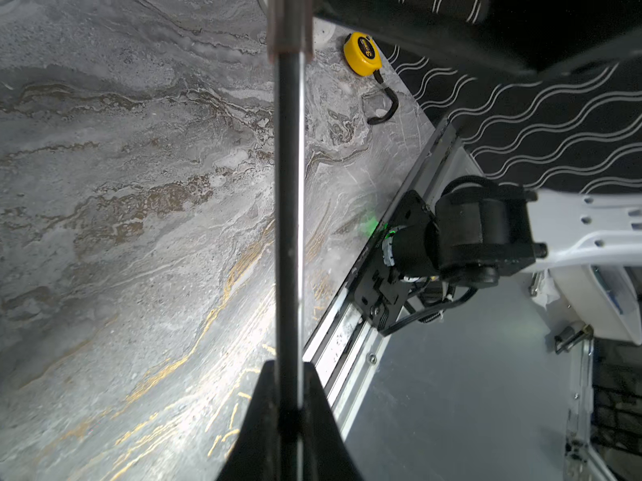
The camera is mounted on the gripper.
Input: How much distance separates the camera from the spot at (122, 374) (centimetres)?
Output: 19
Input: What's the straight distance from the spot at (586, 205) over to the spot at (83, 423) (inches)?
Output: 17
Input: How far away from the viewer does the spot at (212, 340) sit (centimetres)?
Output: 23
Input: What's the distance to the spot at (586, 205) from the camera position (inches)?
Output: 10
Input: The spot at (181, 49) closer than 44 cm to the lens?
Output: yes
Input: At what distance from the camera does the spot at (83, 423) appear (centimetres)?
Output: 18
